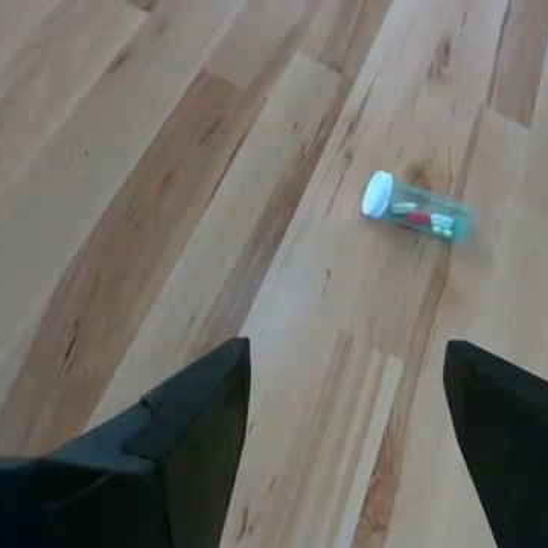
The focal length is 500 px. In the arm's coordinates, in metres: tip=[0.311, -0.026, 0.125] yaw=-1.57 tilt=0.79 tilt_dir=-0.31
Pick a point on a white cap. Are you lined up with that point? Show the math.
White cap: at (378, 192)
Going straight down, the gripper lands at: (249, 429)
Gap right in the image ~ 0.064 m
Gap up in the image ~ 0.129 m
Image right, in the arm's axes = (cos(yaw), sin(yaw)) = (cos(-1.57), sin(-1.57)) = (0.001, -1.000)
Image up, in the arm's axes = (-sin(yaw), cos(yaw)) = (1.000, 0.001)
Move = gap right * image right + gap up * image up = 0.064 * (0.001, -1.000) + 0.129 * (1.000, 0.001) = (0.129, -0.064) m
Goal = tip + move = (0.311, -0.026) + (0.129, -0.064) = (0.440, -0.090) m
Distance to move = sqrt(0.129**2 + (-0.064)**2) = 0.144 m
Lined up (within 0.02 m)? 0.144 >= 0.02, so no
